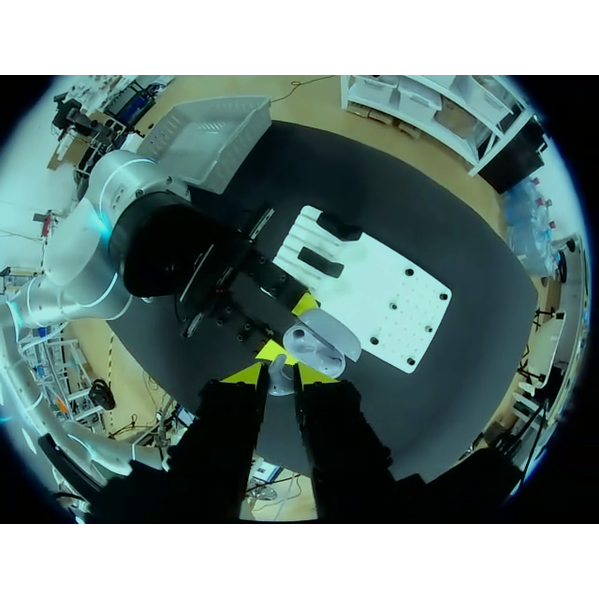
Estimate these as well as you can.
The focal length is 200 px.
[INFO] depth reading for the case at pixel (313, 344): 13.3 centimeters.
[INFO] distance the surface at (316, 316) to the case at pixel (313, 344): 2.2 centimeters.
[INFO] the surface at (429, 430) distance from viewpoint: 25.6 centimeters.
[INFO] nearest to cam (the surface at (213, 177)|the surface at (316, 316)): The surface at (316, 316).
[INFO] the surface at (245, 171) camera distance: 32.9 centimeters.
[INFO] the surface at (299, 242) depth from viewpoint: 30.1 centimeters.
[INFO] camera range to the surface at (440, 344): 26.2 centimeters.
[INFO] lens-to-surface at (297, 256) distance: 30.2 centimeters.
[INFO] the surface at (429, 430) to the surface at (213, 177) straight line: 64.8 centimeters.
